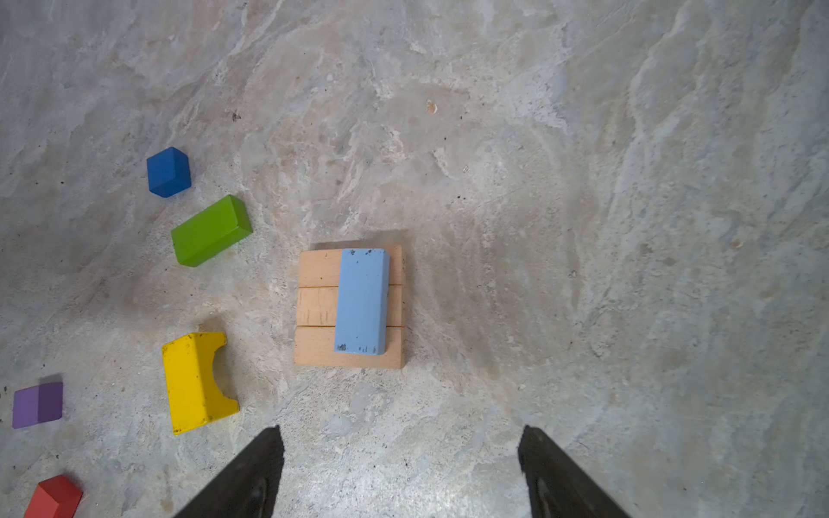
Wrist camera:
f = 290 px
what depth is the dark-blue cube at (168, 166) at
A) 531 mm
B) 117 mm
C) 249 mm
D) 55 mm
C) 249 mm
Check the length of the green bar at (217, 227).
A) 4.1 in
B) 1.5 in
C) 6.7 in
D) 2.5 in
D) 2.5 in
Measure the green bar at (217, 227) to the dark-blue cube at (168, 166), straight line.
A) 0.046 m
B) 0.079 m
B) 0.079 m
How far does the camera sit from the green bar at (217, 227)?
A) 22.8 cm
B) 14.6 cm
A) 22.8 cm
